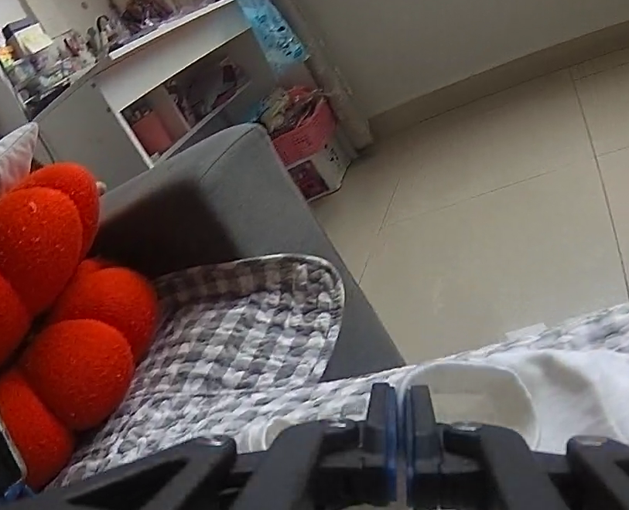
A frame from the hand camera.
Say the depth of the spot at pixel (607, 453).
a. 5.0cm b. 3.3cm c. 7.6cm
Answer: c
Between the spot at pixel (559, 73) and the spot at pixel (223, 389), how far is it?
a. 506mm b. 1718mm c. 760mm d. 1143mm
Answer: b
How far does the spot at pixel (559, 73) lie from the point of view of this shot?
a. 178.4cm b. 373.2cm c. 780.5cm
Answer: a
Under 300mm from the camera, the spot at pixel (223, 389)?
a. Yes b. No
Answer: b
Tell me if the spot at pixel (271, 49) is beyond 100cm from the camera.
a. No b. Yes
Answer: b
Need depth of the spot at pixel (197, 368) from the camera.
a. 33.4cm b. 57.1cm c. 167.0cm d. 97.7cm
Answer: b
